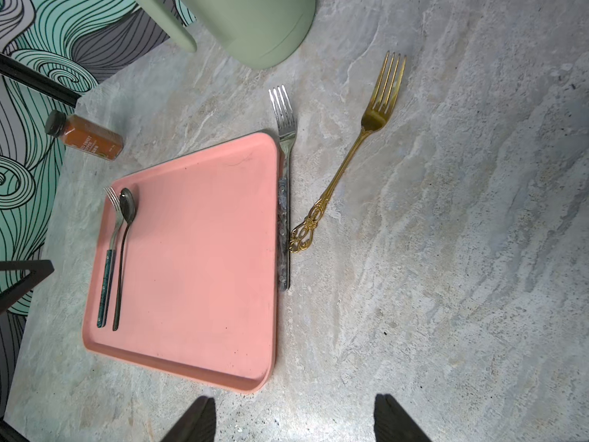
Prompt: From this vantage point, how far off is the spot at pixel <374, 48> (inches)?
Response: 10 inches

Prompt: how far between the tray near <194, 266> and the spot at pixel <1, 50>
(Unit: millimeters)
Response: 701 millimeters

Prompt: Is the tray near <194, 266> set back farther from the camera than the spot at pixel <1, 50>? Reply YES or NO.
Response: NO

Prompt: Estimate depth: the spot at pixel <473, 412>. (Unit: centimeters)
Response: 20 centimeters

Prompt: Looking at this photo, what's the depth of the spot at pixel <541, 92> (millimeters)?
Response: 191 millimeters

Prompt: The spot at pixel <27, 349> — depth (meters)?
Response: 0.56 meters

